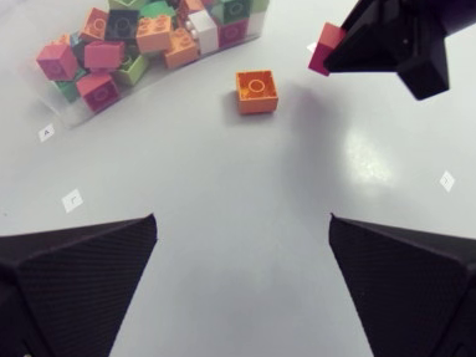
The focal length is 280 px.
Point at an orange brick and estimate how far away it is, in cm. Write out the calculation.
Location: (256, 90)
Edge pixels: (237, 94), (276, 90)
Span in pixels = sqrt((276 - 237)^2 + (94 - 90)^2) = 39 px
Physical span ≈ 3.4 cm
Depth = focal length * physical span / span in pixels = 280 * 3.4 / 39 = 24.4 cm
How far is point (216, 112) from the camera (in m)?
0.245
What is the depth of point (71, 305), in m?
0.050
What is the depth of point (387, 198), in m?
0.212
